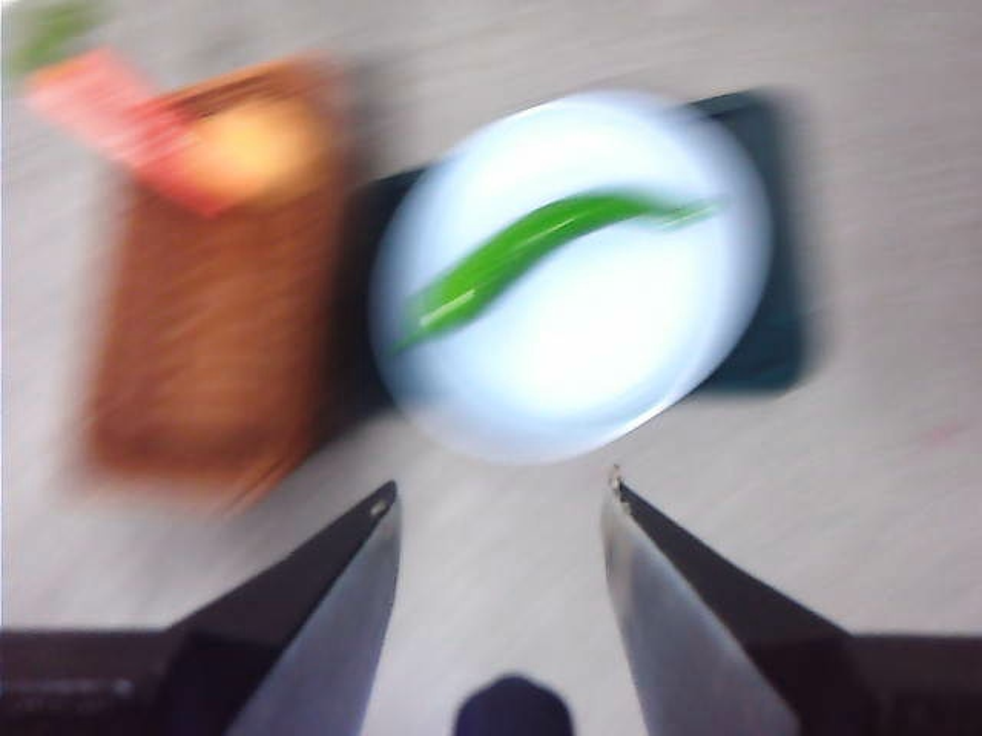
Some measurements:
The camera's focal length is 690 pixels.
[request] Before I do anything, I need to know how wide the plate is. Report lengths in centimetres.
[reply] 23.9 cm, roughly.
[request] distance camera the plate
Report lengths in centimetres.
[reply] Estimated at 34.1 cm.
